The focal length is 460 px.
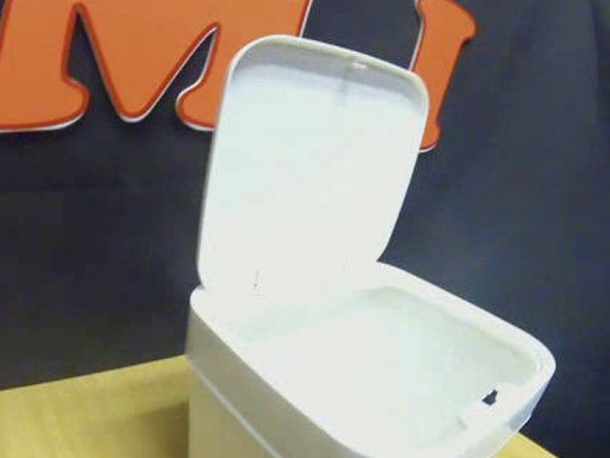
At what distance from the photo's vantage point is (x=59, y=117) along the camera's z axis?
0.35 metres

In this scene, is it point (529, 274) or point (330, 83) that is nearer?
point (330, 83)

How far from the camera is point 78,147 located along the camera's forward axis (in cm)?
37.5

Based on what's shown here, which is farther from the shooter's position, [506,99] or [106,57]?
[506,99]

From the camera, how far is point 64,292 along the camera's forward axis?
421mm

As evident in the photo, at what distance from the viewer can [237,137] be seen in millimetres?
266

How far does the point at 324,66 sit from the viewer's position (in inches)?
11.15

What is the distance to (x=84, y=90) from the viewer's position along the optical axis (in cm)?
35.2

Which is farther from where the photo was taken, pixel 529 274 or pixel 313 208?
pixel 529 274

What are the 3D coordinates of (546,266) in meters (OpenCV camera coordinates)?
(0.442, 0.053, 0.725)

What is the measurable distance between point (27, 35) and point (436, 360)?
456 millimetres

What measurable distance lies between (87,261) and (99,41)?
257 millimetres

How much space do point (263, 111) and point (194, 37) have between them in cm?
19.6

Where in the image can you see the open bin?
(367, 405)

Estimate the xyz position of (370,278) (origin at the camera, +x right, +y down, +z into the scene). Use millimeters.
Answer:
(56, 45, 373)

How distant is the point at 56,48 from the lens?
316mm

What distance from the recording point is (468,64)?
0.67 meters

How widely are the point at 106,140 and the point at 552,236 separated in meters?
0.72
